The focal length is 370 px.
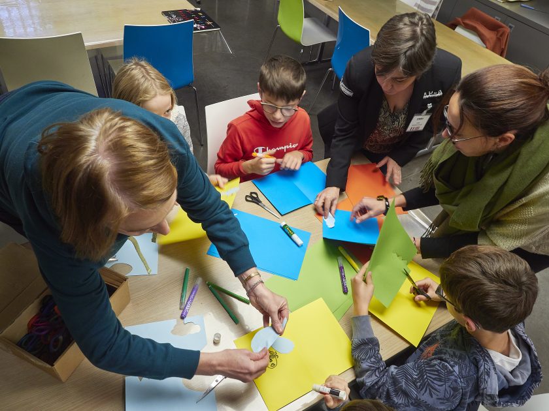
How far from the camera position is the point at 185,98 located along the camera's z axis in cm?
355

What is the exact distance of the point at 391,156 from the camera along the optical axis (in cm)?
188

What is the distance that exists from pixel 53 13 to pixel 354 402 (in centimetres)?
294

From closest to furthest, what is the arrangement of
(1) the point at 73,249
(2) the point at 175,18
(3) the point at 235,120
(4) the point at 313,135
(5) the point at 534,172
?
1. (1) the point at 73,249
2. (5) the point at 534,172
3. (3) the point at 235,120
4. (2) the point at 175,18
5. (4) the point at 313,135

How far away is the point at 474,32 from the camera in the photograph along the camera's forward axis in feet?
11.8

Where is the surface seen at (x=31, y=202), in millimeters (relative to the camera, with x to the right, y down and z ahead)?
(-477, -6, 715)

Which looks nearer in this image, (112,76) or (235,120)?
(235,120)

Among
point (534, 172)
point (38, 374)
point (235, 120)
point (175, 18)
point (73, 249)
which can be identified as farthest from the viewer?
point (175, 18)

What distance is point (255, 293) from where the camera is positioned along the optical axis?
3.65ft

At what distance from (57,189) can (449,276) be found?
0.99 meters

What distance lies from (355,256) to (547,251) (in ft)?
2.04

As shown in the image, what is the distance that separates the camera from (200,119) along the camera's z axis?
3.33m

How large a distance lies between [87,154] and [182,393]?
67 centimetres

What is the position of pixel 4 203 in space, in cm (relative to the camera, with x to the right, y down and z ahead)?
(-71, 0, 96)

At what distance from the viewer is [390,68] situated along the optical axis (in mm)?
1387

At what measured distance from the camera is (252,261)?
3.80 ft

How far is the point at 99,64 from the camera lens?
2.85 m

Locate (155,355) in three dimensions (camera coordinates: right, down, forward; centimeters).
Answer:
(-29, 36, 89)

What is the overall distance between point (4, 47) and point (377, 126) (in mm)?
2080

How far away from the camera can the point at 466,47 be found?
2914mm

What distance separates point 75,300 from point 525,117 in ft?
4.14

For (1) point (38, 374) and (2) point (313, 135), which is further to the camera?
(2) point (313, 135)

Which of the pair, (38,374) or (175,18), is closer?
(38,374)
